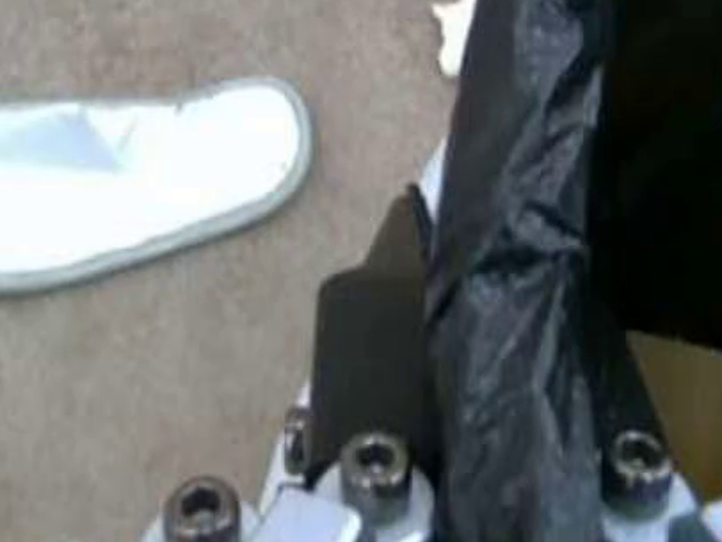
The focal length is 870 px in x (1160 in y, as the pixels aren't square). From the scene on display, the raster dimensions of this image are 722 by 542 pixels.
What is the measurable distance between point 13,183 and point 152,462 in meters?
0.166

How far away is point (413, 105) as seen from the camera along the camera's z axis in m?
0.629

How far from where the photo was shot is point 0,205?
21.67 inches

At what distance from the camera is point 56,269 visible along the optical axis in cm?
54.5

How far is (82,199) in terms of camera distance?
558mm

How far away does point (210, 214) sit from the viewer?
566 mm

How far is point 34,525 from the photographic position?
0.493m

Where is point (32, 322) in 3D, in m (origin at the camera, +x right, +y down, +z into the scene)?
(-0.203, 0.024, 0.543)

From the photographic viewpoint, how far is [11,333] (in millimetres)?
540

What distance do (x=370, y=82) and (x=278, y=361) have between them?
182 mm

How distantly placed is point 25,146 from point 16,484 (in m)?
0.165

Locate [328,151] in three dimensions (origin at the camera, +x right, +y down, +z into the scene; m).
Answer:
(-0.022, -0.062, 0.609)

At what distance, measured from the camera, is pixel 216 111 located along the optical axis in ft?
1.947

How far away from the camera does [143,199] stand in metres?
0.563

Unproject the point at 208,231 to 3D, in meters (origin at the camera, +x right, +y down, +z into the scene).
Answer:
(-0.098, -0.019, 0.567)

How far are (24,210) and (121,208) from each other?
0.060 meters
